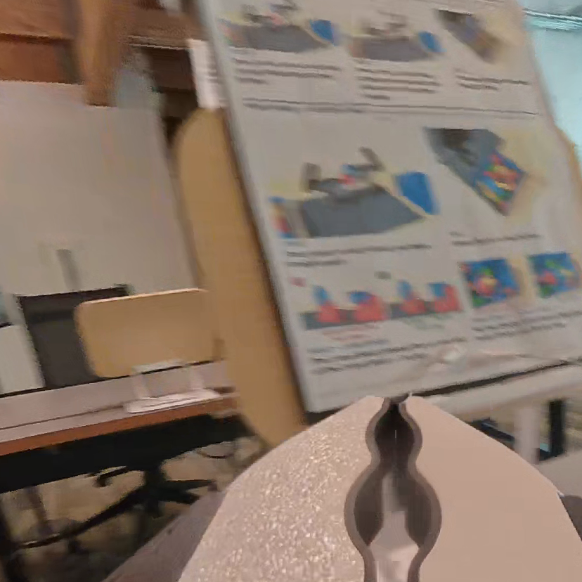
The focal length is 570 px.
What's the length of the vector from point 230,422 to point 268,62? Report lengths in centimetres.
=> 140.2cm
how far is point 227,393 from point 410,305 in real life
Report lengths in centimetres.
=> 134.3cm
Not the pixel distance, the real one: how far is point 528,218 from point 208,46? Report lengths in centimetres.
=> 25.7cm
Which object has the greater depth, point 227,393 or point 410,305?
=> Point 227,393
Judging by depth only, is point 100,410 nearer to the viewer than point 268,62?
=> No
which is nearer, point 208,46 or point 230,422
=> Point 208,46
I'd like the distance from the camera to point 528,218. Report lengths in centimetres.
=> 46.1cm
